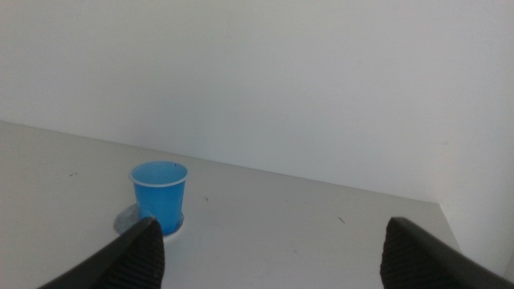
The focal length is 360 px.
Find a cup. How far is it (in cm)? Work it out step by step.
Position in the image: (157, 177)
Opposite edges: (135, 194), (181, 199)
Apparent span = √((181 - 135)² + (199 - 194)²) = 46 px
True span ≈ 5.6 cm
Distance from the camera = focal length × true span / apparent span = 360 × 5.6 / 46 = 43.8 cm
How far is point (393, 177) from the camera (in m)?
0.63
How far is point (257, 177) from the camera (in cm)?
65.6
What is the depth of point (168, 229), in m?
0.46
